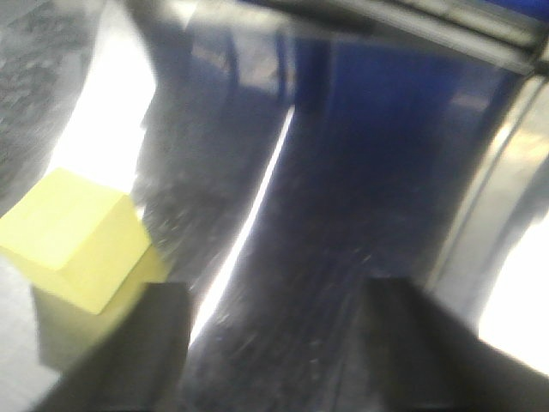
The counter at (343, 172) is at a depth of 35.7 centimeters.
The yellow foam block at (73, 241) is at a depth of 23.8 centimeters.
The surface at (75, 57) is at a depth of 44.0 centimeters.
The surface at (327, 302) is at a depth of 28.3 centimeters.
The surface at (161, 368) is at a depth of 7.8 centimeters.
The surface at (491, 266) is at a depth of 30.4 centimeters.
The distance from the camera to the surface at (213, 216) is 32.4 centimeters.
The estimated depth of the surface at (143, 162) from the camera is 35.5 centimeters.
